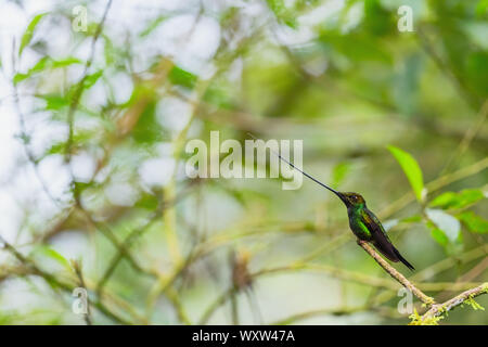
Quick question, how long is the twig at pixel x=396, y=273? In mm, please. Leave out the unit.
86
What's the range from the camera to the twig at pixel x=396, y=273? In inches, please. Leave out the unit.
29.3
